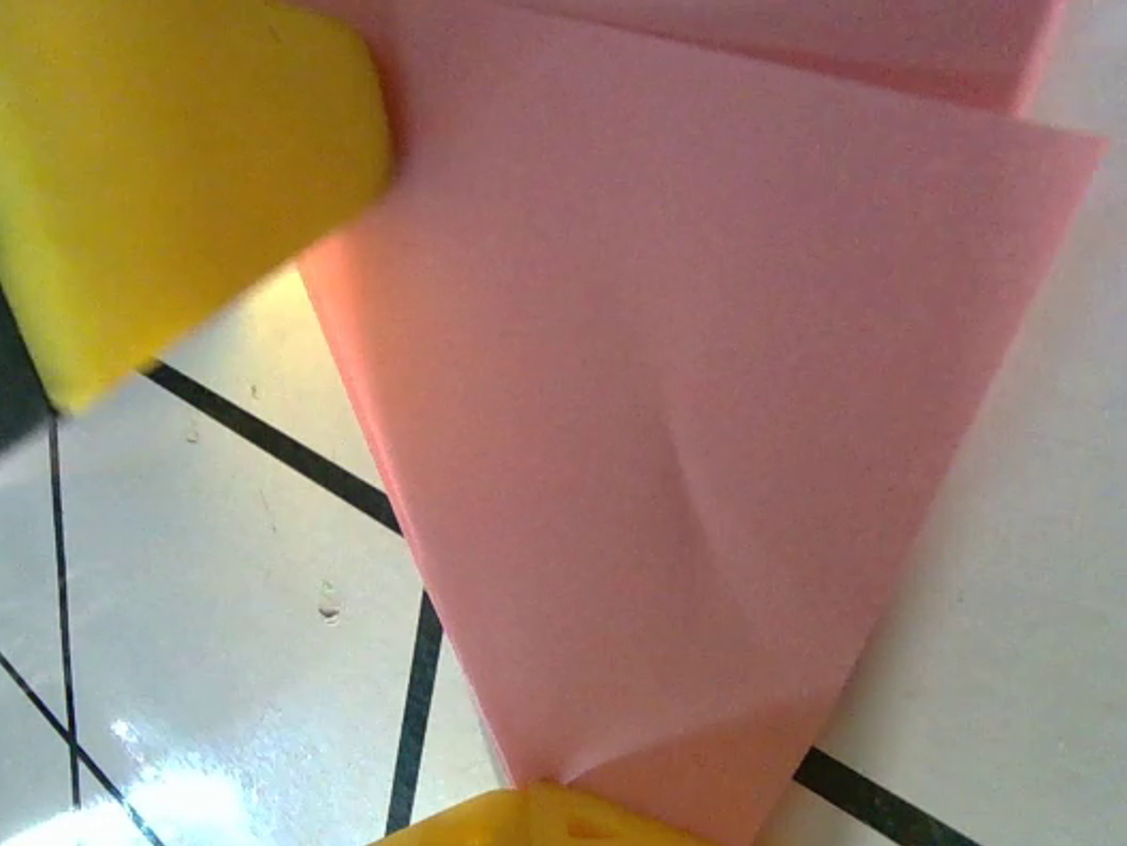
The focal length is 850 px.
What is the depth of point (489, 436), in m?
0.085
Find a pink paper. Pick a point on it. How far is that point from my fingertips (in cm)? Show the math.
Where the fingertips would meet: pixel (530, 833), depth ≈ 9.3 cm
Pink paper: pixel (671, 315), depth ≈ 6.9 cm
Ahead = object depth - fingertip depth = 6.9 - 9.3 = -2.4 cm
Right of the fingertips ≈ 1.1 cm
Down from the fingertips ≈ -5.1 cm
Total distance = √(ahead² + right² + down²) = √((-2.4)² + 1.1² + (-5.1)²) = 5.7 cm
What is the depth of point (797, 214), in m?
0.061
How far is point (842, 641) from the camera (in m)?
0.066
